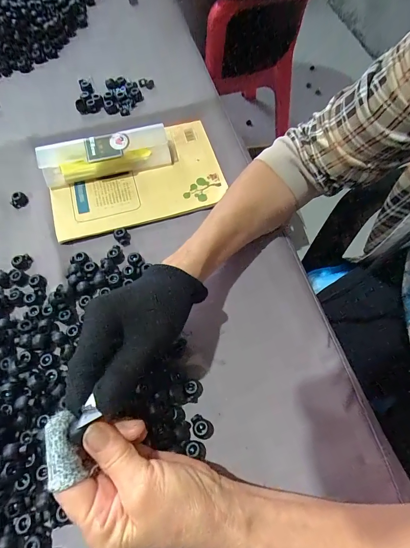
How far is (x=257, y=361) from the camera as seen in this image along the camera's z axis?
311 millimetres

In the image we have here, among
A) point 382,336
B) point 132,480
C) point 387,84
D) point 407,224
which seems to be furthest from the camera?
point 382,336

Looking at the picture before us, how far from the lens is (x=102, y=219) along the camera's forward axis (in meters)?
0.371

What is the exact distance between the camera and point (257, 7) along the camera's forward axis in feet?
2.233

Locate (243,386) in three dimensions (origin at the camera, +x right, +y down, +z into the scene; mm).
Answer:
(36, 106, 300)

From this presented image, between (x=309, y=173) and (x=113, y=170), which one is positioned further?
(x=113, y=170)

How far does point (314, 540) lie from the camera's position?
19.6 centimetres

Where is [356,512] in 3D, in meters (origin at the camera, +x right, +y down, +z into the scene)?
(0.106, 0.166, 0.221)

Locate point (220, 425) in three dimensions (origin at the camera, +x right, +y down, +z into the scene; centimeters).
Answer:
(1.4, 13.4, 28.2)

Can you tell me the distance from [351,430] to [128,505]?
196 mm

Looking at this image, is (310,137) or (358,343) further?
(358,343)

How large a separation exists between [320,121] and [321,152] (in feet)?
0.095

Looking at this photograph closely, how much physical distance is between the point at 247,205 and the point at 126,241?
0.144 meters

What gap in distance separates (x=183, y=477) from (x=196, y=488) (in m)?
0.010

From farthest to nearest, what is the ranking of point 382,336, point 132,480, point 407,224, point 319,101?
1. point 319,101
2. point 382,336
3. point 407,224
4. point 132,480

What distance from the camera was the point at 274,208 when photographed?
1.091 feet

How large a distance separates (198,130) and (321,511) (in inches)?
16.60

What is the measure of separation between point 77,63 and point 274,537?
0.687 metres

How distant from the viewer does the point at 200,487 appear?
19.8cm

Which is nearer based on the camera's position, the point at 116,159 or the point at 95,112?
the point at 116,159

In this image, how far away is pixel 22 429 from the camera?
27.2cm

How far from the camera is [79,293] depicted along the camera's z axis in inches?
12.90

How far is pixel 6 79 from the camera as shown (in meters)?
0.473
